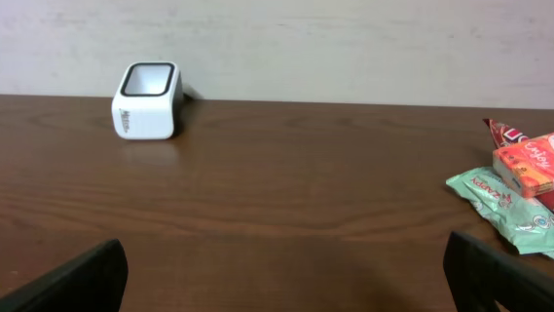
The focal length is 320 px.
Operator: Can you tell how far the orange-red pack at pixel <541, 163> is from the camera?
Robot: 32 centimeters
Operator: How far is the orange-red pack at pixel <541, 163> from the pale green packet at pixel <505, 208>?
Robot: 6 centimeters
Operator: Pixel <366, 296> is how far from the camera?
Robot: 27 centimeters
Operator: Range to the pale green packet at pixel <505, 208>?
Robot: 33 centimeters
